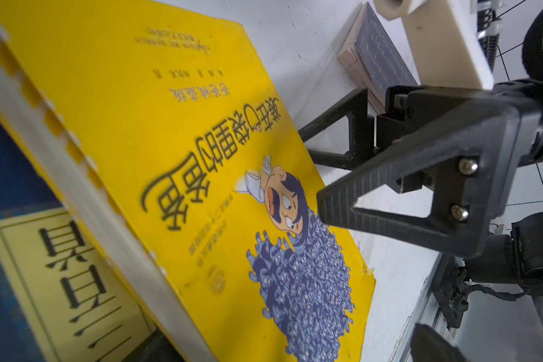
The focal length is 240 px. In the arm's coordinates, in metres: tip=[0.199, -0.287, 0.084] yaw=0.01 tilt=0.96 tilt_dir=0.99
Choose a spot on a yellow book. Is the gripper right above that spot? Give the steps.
Yellow book: pixel (127, 87)
Where the gripper would land: (273, 330)
Offset right in the image ~ -0.066 m
Offset up in the image ~ 0.078 m
Image right, in the arm's axes = (cos(yaw), sin(yaw)) = (cos(0.01), sin(0.01)) = (1.000, 0.010)
Image up, in the arm's axes = (-sin(yaw), cos(yaw)) = (-0.010, 1.000)
Move = offset right * image right + offset up * image up = -0.066 * (1.000, 0.010) + 0.078 * (-0.010, 1.000) = (-0.067, 0.077) m
Goal = tip + move = (0.199, -0.287) + (-0.067, 0.077) = (0.132, -0.210) m
Distance to move = sqrt((-0.067)**2 + 0.077**2) = 0.102 m
Lined up (within 0.02 m)? 0.102 >= 0.02, so no
